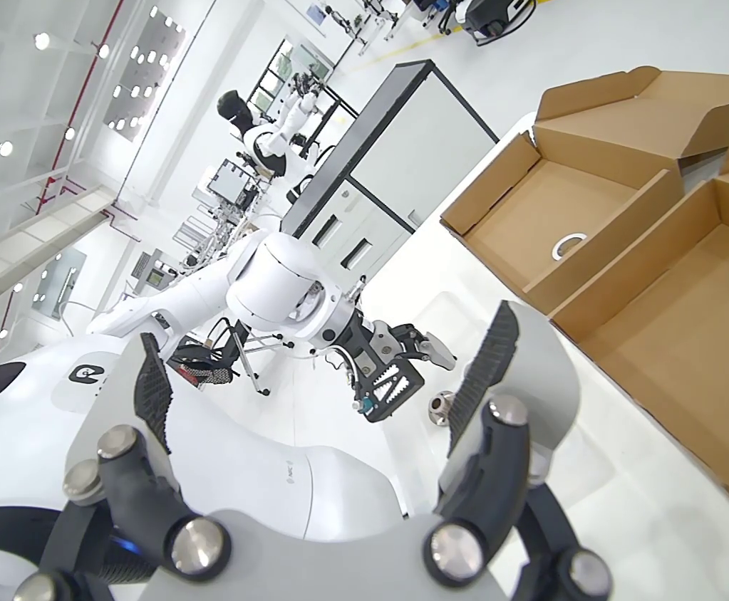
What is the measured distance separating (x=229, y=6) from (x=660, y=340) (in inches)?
259.84

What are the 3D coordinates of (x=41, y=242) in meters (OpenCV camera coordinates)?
(-4.797, -0.874, 4.551)

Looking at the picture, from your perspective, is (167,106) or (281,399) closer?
(281,399)

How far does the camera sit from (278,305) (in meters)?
0.377

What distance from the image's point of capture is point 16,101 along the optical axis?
13.094 feet

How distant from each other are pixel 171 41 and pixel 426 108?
6041 mm

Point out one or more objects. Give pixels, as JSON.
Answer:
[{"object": "flange", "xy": [440, 408]}, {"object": "white ring", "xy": [568, 245]}]

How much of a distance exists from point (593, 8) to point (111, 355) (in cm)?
300.7

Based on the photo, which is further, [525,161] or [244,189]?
[244,189]

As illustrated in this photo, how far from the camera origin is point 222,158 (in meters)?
5.527

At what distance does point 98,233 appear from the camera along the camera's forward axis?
535.2 cm

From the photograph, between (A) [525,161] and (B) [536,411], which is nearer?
(B) [536,411]

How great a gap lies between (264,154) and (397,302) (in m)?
1.520

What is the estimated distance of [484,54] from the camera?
2.988 meters

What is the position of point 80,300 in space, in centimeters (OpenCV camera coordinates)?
(-491.9, 0.1, 538.7)

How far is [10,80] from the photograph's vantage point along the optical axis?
3.770 metres

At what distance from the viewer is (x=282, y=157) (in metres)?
2.000

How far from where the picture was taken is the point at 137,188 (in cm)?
555.9
